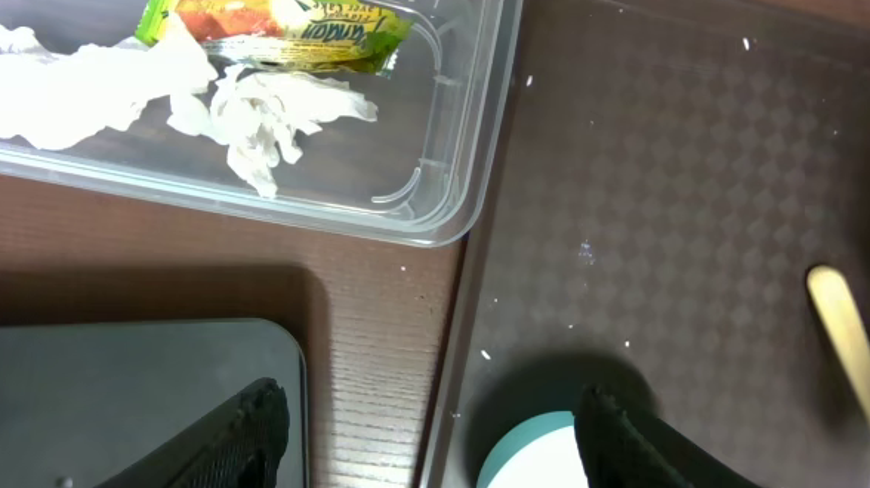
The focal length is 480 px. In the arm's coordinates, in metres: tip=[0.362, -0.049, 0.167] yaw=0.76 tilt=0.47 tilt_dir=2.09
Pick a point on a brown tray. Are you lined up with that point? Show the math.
Brown tray: at (700, 167)
Where the gripper would land: (390, 296)
Offset right in the image: about 0.184 m
Offset up in the image: about 0.076 m
Image right, in the arm's axes = (cos(yaw), sin(yaw)) = (cos(0.76), sin(0.76)) = (0.725, 0.689)
Image up, in the arm's axes = (-sin(yaw), cos(yaw)) = (-0.689, 0.725)
Move = offset right * image right + offset up * image up = 0.184 * (0.725, 0.689) + 0.076 * (-0.689, 0.725) = (0.081, 0.182) m
Goal = tip + move = (0.362, -0.049) + (0.081, 0.182) = (0.443, 0.133) m
Length of the move = sqrt(0.081^2 + 0.182^2) = 0.199 m
Lined up (within 0.02 m)? 0.199 >= 0.02, so no
